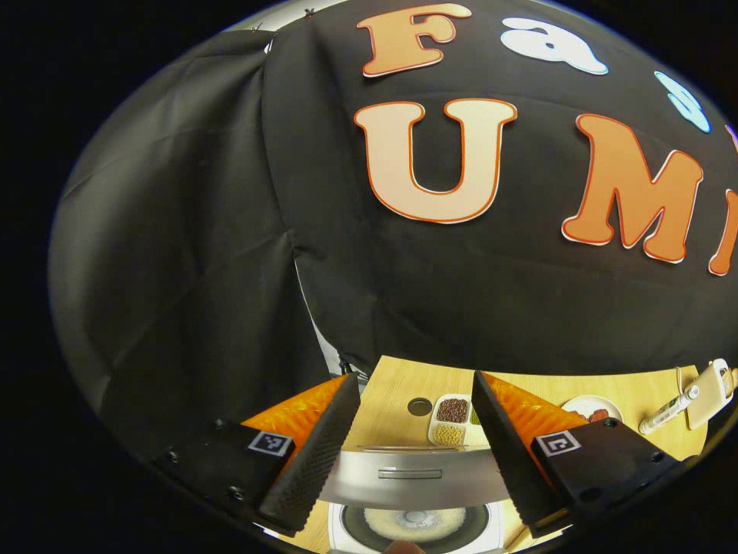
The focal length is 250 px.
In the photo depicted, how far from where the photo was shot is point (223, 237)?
528mm

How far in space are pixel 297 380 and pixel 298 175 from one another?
78.6 centimetres

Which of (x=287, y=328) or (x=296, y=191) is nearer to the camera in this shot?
(x=296, y=191)

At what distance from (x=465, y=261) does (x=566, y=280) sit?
0.229 m

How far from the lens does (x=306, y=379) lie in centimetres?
89.2

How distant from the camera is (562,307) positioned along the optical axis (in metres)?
0.413

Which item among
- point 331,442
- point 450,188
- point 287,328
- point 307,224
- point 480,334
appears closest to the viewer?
point 331,442

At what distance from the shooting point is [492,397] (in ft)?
0.342

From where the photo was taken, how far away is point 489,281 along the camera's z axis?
488mm

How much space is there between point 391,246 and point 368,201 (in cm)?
14.1

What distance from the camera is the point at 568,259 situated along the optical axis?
0.367 meters

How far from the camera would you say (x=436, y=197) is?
0.469 metres

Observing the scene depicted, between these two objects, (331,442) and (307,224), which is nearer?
(331,442)

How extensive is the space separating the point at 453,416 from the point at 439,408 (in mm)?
39

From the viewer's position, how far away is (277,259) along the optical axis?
712 millimetres

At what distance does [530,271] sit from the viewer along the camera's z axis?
0.424 m

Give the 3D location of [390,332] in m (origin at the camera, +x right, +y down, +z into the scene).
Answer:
(0.064, 0.203, 0.769)

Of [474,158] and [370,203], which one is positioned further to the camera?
[370,203]

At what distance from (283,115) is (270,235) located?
0.396m

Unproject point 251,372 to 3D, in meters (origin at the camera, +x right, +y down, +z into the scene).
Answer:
(-0.366, 0.314, 0.633)

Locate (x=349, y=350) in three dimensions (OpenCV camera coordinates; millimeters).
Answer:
(-90, 344, 984)

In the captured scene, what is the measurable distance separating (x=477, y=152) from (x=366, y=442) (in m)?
0.695

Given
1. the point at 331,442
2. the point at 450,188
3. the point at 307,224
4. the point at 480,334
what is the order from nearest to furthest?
the point at 331,442 → the point at 450,188 → the point at 480,334 → the point at 307,224
